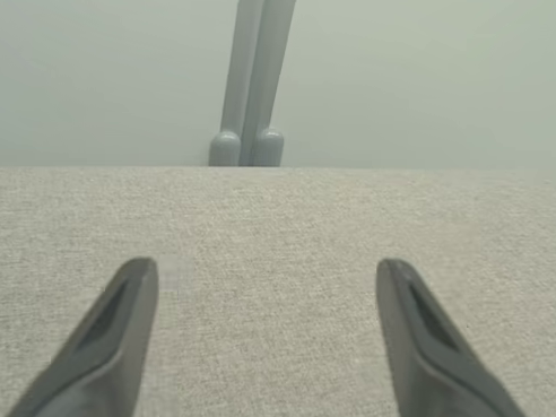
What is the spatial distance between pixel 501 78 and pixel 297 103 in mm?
317

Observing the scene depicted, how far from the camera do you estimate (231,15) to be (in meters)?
0.624

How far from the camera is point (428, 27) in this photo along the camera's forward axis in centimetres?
73.5

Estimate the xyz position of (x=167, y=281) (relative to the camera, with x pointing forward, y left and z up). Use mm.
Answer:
(246, 50, -33)

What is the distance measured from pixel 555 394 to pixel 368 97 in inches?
22.86

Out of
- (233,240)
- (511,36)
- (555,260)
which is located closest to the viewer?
(233,240)

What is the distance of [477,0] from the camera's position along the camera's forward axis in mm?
737

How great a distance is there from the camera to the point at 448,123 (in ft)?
2.763

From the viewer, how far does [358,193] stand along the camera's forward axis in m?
0.369

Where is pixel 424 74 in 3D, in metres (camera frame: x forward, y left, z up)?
(0.774, -0.200, 0.184)

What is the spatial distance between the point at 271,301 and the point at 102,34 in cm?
44.6

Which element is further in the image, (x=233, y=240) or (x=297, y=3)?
(x=297, y=3)

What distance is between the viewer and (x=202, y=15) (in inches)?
24.14

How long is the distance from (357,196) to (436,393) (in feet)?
0.962

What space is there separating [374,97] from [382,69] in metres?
0.040

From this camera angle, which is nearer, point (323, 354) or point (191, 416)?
point (191, 416)

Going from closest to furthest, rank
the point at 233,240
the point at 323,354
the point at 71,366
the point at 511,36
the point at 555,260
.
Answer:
the point at 71,366, the point at 323,354, the point at 233,240, the point at 555,260, the point at 511,36

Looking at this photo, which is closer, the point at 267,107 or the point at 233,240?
the point at 233,240

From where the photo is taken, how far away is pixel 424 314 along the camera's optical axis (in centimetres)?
8.8

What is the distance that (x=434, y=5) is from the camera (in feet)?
2.365

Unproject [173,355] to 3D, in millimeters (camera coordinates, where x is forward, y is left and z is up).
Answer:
(209, 40, -57)

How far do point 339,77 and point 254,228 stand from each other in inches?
18.78

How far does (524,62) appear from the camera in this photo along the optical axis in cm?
82.5
